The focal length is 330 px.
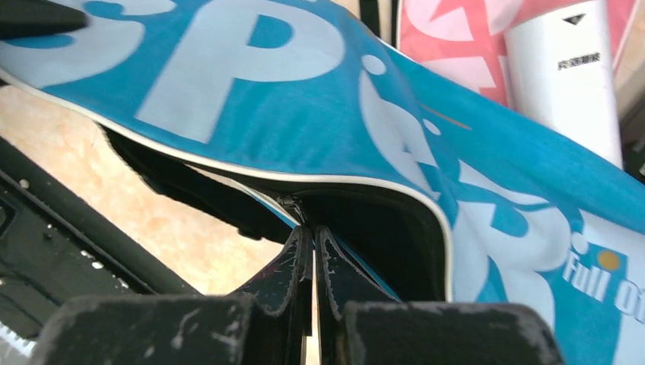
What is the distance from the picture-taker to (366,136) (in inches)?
5.68

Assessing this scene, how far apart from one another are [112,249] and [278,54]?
29.8 cm

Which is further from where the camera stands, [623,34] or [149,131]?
[623,34]

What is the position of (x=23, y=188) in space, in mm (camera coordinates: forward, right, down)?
(340, -312, 4)

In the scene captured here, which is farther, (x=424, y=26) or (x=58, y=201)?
(x=58, y=201)

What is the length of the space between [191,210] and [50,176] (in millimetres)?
154

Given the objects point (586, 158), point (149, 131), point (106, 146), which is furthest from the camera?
point (106, 146)

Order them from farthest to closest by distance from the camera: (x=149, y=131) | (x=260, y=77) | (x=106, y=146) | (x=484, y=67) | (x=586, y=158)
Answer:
(x=106, y=146) > (x=484, y=67) > (x=586, y=158) > (x=260, y=77) > (x=149, y=131)

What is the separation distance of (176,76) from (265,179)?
62mm

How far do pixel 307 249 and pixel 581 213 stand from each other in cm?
23.4

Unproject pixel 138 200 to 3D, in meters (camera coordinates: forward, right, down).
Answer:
(0.332, -0.188, 0.016)

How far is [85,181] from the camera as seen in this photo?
1.092ft

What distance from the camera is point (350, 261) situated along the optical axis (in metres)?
0.098

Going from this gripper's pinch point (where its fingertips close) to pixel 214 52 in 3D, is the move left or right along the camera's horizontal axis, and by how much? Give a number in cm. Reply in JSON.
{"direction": "left", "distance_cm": 4.7}

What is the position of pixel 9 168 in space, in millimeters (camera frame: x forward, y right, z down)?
(339, -327, -17)

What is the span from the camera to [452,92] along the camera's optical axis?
269 mm

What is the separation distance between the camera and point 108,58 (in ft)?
0.444

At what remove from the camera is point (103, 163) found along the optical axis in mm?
331

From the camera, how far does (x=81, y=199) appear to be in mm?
337

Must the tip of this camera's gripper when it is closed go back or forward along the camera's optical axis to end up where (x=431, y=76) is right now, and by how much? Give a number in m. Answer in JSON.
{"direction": "forward", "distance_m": 0.125}

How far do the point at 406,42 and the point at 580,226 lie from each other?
0.661 ft

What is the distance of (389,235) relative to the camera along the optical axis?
143mm

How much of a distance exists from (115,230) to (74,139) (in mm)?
101

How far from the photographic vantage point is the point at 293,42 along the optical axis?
0.167 meters

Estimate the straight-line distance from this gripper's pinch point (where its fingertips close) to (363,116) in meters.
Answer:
0.056

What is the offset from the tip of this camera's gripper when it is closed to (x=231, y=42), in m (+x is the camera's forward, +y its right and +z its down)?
(0.010, -0.040, -0.090)
